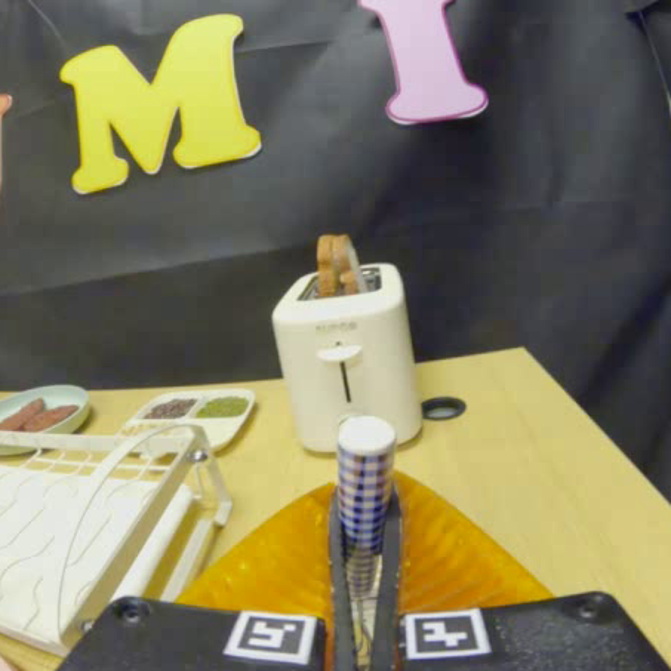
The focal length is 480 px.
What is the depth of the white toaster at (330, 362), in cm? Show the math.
Real size ≈ 12.6 cm
Endpoints: (281, 370), (413, 349)
Size in pixels = √((413 - 281)² + (370 - 349)²) = 134 px
Distance = focal length · real size / size in pixels = 480 · 12.6 / 134 = 45.1 cm
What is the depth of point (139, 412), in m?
0.592
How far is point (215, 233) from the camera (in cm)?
75.2
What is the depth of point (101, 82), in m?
0.682
